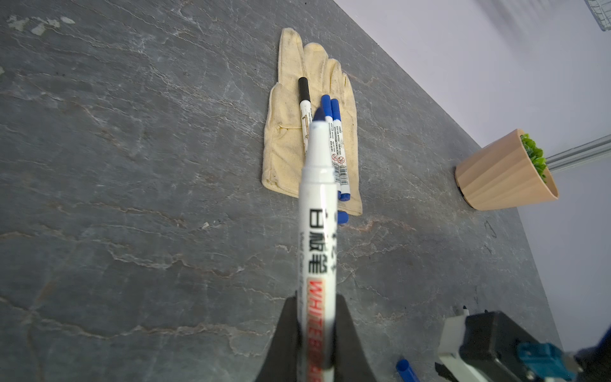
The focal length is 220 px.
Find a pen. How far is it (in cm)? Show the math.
Pixel: (317, 237)
Edge pixels: (297, 244), (336, 245)
Span in pixels = √((336 − 297)² + (245 − 244)²) = 39 px
Actual span ≈ 1.1 cm
Distance from the camera = focal length × actual span ÷ span in pixels = 220 × 1.1 ÷ 39 = 6.2 cm
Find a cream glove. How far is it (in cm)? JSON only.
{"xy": [302, 61], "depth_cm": 30.5}
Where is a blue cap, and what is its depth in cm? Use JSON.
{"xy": [334, 101], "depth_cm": 29.6}
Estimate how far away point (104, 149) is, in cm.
15.7
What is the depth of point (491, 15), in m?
0.449
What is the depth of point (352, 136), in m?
0.308
